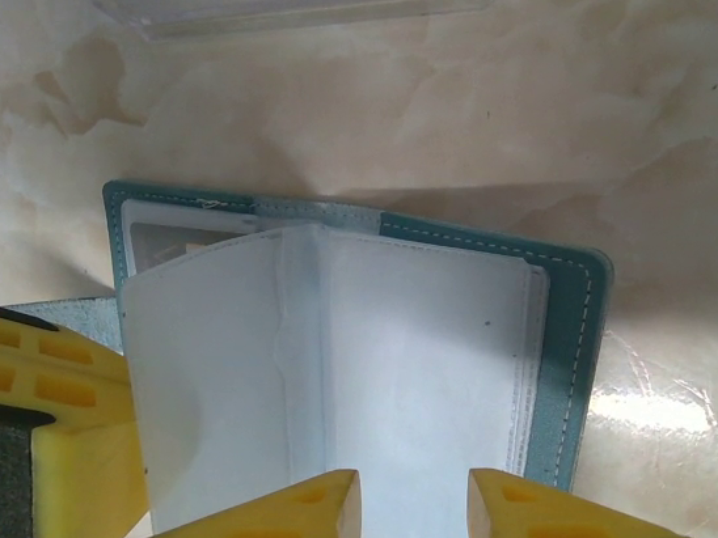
Q: On a round trip from its current spot to the leaf at <216, 386> and back, does the gripper's outbound leg head left in the camera view?
A: yes
Q: If someone said the camera shows the leaf at <216, 386> on the gripper's right, would you disagree or agree?
A: disagree
Q: Does dragging the holder at <569, 373> leftward take it away from the middle of the image?
A: no
Q: After a top-bottom mirror of this image, would the part of the holder at <569, 373> sit in the left or right half?
A: right
